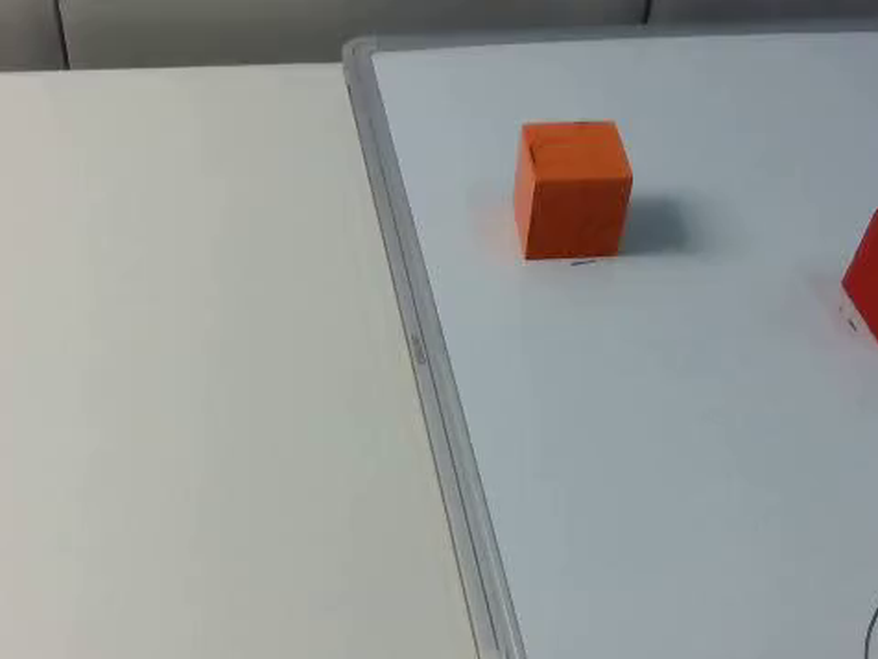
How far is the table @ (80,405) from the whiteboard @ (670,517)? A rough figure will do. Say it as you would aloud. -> two hundred seventy-four millimetres
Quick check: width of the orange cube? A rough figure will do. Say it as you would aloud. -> fifty-eight millimetres
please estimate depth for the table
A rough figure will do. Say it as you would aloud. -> five hundred thirty-four millimetres
